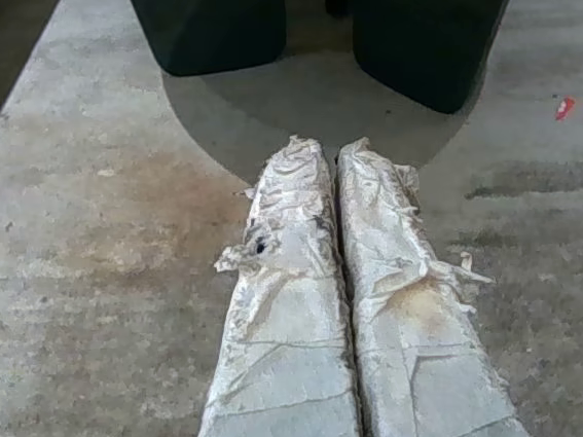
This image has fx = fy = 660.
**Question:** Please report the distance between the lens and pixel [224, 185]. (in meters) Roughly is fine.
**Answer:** 1.03 meters

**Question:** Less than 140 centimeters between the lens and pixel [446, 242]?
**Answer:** yes

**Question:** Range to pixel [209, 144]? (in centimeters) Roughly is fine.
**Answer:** 109 centimeters

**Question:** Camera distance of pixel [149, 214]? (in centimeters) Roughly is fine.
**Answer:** 100 centimeters

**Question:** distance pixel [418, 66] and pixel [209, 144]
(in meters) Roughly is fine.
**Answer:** 0.37 meters

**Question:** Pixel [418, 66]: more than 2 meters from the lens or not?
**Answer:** no

